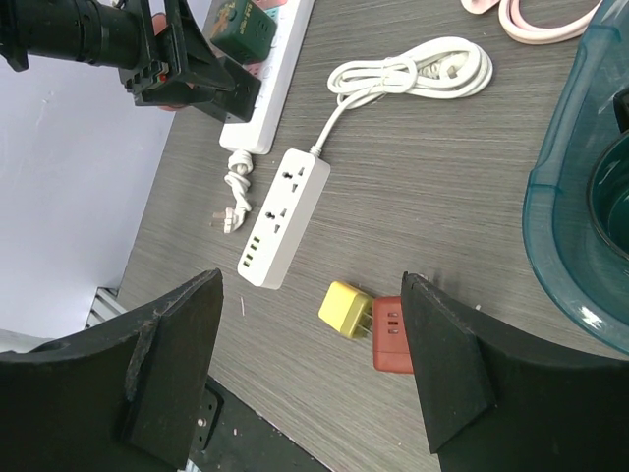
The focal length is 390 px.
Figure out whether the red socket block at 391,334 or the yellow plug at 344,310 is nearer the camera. The red socket block
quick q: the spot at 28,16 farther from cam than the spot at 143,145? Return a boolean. False
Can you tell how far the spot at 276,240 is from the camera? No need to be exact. 423 millimetres
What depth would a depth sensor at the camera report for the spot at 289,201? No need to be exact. 425 millimetres
